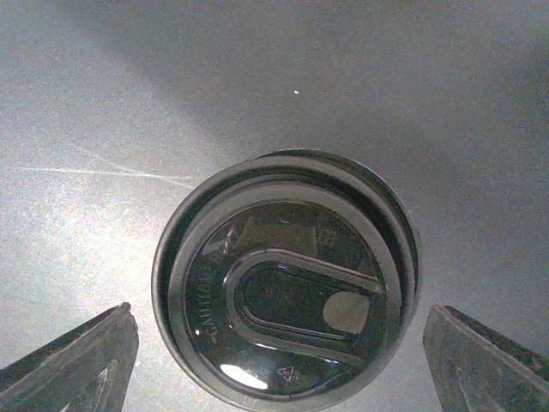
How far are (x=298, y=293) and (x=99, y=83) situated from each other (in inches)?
7.43

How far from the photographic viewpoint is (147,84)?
0.209 meters

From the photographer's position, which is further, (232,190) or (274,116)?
(274,116)

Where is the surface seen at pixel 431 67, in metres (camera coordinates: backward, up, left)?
(-0.209, 0.088, -0.101)

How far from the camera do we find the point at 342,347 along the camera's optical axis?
102 millimetres

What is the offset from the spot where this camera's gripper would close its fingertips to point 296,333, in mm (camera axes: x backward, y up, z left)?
(-7, -5, -5)

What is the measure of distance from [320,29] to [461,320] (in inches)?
7.40

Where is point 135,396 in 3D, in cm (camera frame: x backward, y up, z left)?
(-22.0, -12.6, 9.0)

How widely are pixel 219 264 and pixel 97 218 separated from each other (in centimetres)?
14.8

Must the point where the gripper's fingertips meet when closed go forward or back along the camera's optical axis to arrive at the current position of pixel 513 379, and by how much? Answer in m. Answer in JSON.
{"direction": "back", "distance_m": 0.036}

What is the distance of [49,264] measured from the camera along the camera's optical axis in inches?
8.47

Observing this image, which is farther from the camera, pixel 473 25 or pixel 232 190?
pixel 473 25

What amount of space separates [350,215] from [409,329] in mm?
158

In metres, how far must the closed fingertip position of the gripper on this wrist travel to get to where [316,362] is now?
0.019

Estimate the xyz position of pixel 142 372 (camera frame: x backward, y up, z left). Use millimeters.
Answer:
(-219, -109, 85)

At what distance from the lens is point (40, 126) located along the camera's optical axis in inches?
8.28

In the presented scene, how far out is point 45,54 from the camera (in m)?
0.208

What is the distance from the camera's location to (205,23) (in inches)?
8.16

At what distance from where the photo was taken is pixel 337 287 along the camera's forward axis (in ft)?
0.333

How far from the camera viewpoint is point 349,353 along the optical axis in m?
0.102

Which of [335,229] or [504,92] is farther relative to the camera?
[504,92]

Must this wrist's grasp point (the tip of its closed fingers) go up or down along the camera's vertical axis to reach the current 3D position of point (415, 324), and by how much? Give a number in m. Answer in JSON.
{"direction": "down", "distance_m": 0.043}

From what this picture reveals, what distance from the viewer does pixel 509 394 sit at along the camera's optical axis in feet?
0.199

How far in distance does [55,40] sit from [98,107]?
0.160ft

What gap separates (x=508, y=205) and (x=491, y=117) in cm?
5.8
